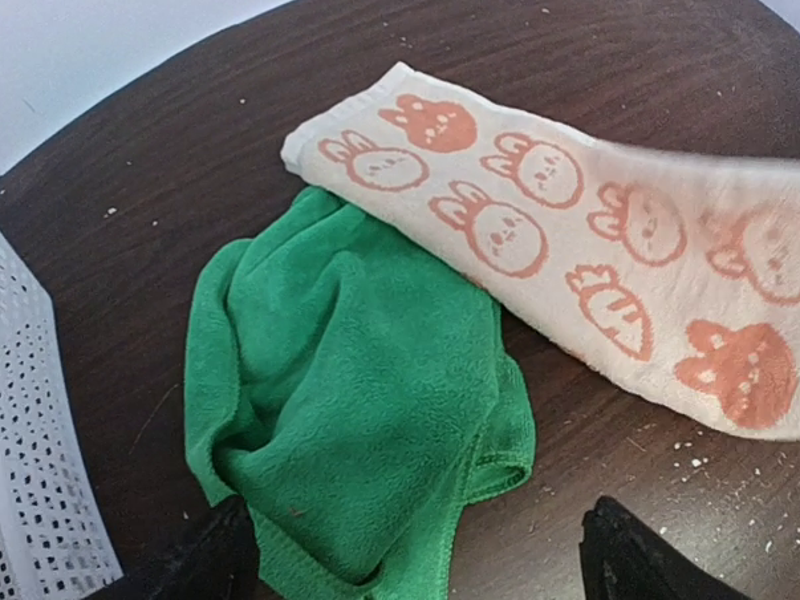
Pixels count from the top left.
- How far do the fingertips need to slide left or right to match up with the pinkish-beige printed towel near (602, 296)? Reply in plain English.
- Roughly 9.7 cm right for the pinkish-beige printed towel near (602, 296).
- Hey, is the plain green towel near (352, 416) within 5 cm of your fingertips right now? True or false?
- False.
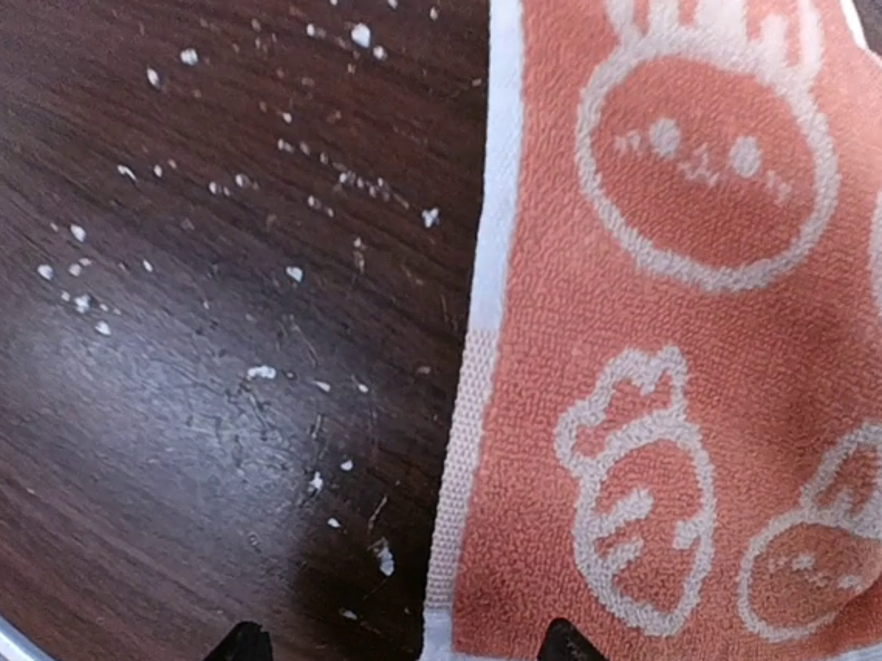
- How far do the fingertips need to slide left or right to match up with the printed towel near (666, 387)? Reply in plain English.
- Roughly 5.4 cm right for the printed towel near (666, 387).
